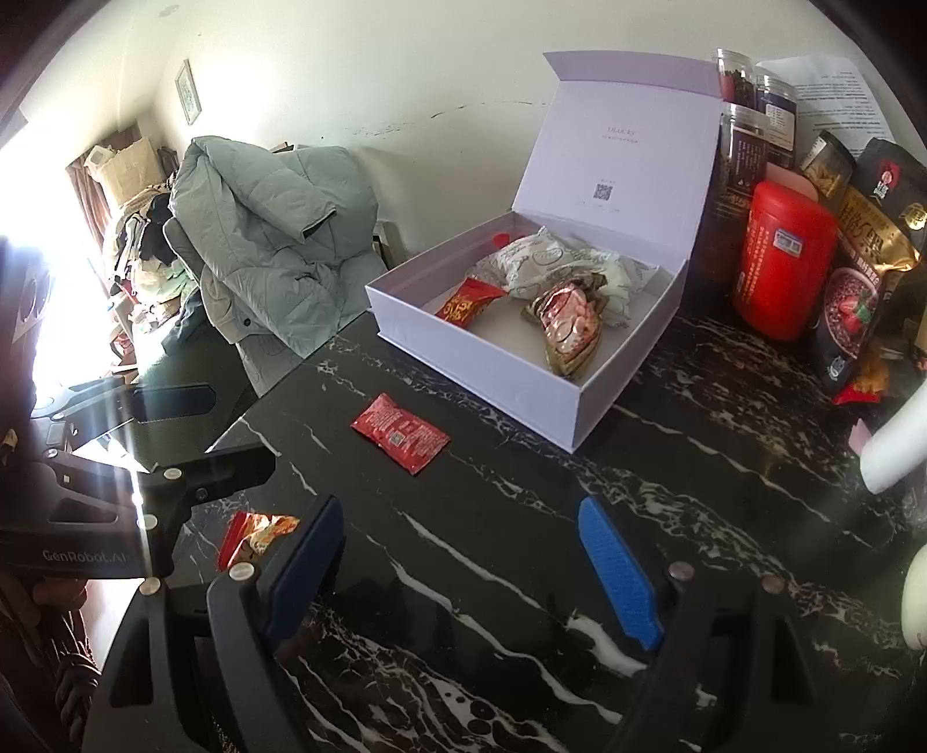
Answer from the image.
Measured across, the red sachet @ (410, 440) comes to 3.5 centimeters.
